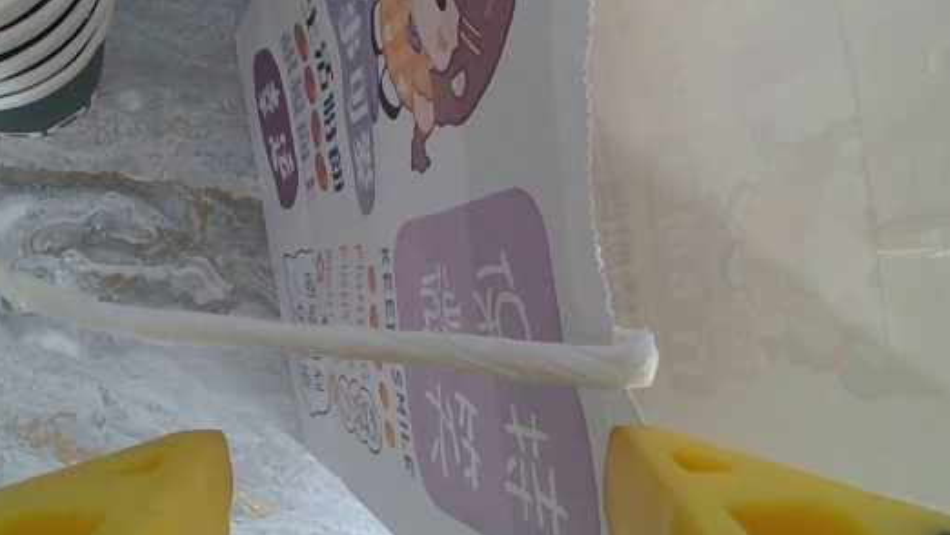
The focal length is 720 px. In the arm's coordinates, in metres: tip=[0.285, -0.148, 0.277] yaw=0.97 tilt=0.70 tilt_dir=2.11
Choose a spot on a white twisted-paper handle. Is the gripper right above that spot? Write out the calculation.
White twisted-paper handle: at (621, 364)
Spot straight below the gripper: (232, 372)
Error right in the picture ≈ 0.020 m
Error up in the picture ≈ 0.014 m
Picture right, in the arm's axes = (cos(yaw), sin(yaw)) = (cos(0.97), sin(0.97)) = (0.565, 0.825)
Picture up, in the arm's axes = (-sin(yaw), cos(yaw)) = (-0.825, 0.565)
Move = error right · picture right + error up · picture up = 0.020 · (0.565, 0.825) + 0.014 · (-0.825, 0.565) = (0.000, 0.024) m
New position = tip + move = (0.285, -0.148) + (0.000, 0.024) = (0.285, -0.124) m
Length of the move = √(0.000² + 0.024²) = 0.024 m
Lined up (within 0.02 m)? 0.024 ≥ 0.02, so no
